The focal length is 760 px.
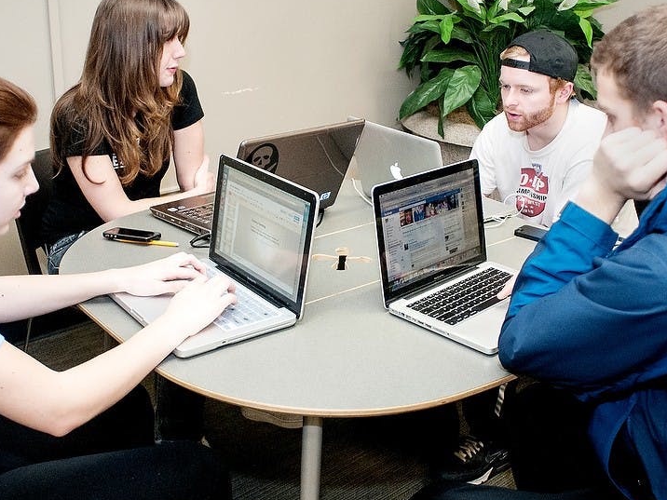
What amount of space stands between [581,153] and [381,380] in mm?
1257

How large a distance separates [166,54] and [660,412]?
1768 millimetres

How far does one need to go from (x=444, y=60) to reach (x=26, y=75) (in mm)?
2146

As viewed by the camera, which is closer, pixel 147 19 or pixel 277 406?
pixel 277 406

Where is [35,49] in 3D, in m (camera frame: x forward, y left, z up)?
(2.98, 1.18, 0.79)

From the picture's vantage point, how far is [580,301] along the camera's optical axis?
45.2 inches

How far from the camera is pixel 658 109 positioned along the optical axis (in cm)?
126

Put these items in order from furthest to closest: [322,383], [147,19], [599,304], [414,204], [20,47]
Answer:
1. [20,47]
2. [147,19]
3. [414,204]
4. [322,383]
5. [599,304]

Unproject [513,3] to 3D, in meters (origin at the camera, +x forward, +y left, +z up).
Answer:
(4.00, -0.96, 1.31)

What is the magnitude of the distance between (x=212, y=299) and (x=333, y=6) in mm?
2820

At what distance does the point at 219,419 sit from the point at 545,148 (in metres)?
1.36

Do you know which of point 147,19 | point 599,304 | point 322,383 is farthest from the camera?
point 147,19

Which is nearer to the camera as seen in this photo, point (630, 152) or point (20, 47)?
point (630, 152)

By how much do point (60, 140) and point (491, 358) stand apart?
1.50 m

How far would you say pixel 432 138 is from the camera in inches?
164

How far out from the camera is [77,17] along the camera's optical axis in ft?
10.0

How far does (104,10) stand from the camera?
2.29 meters

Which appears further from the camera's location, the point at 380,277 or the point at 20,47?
the point at 20,47

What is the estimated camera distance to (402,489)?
7.17ft

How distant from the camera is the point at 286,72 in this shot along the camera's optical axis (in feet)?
12.6

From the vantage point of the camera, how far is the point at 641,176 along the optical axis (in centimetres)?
125

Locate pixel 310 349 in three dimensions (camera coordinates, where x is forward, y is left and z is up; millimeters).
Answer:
(1470, 44, -193)

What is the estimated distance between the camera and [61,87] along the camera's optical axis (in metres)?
3.08
